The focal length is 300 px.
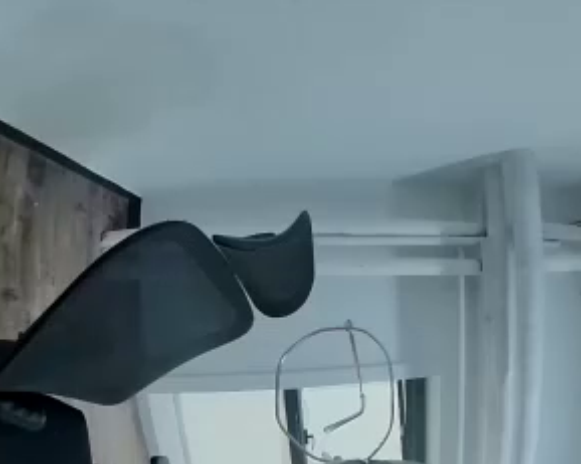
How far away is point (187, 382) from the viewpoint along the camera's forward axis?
1609 mm

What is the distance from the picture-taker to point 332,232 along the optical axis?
1.427 m

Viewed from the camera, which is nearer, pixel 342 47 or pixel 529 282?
pixel 342 47

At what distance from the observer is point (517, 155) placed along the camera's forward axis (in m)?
1.139

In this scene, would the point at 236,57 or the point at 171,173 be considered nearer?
the point at 236,57

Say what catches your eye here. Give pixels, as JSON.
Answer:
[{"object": "wire glasses", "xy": [332, 388]}]

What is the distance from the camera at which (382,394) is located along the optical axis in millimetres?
1592

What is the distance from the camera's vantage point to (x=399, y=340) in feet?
4.817

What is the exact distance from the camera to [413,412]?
4.824 feet

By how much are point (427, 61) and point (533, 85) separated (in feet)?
1.155

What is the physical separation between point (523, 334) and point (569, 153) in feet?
2.885

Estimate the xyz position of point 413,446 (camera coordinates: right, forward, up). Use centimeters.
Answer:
(69.4, 142.8, -130.3)

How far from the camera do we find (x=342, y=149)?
1329mm

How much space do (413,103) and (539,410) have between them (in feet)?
4.755

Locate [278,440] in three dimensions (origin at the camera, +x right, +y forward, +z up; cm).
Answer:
(-14.1, 162.0, -126.6)

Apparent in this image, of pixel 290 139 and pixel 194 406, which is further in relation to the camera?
pixel 194 406

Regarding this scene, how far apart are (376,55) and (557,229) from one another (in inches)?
51.45

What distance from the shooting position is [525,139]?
1.025 metres
